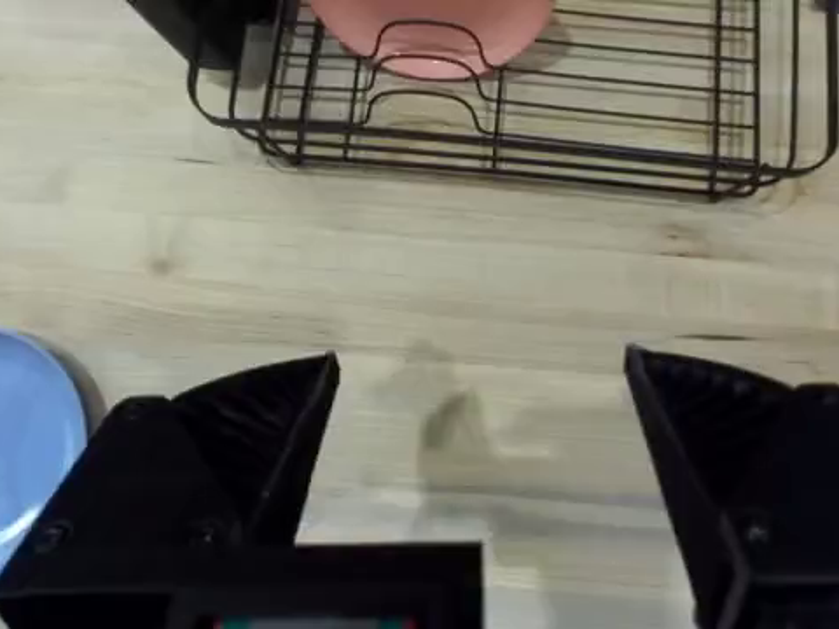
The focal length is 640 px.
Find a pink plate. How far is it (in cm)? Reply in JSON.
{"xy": [420, 37], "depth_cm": 47.1}
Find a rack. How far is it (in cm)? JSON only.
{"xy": [661, 96], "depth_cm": 49.7}
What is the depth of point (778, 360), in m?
0.455
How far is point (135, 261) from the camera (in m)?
0.469
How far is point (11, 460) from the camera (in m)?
0.438
